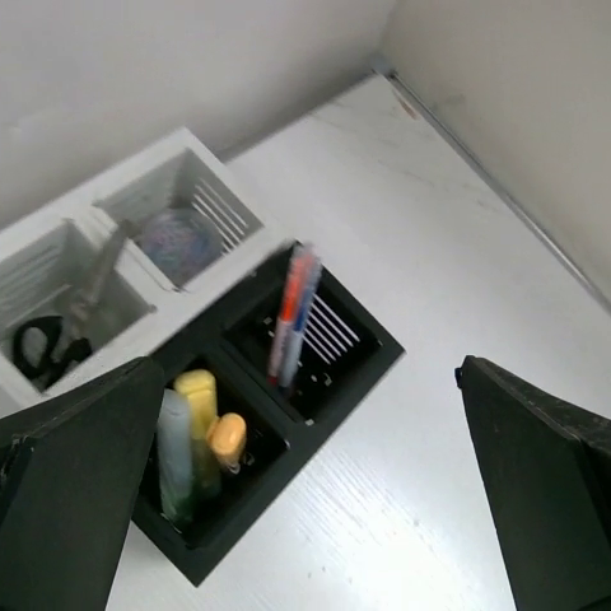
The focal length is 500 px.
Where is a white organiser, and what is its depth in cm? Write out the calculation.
Pixel: (12, 279)
Opposite edges: (63, 197), (151, 350)
Size in the image = √((151 - 63)² + (350 - 197)²) = 177 px
Real size ≈ 10.8 cm
Depth = focal length · real size / size in the image = 500 · 10.8 / 177 = 30.5 cm
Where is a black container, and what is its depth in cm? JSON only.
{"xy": [348, 353], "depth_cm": 37.3}
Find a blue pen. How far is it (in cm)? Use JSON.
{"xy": [294, 340], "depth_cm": 34.1}
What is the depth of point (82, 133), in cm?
36.7
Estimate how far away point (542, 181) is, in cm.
59.1
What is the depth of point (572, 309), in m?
0.580
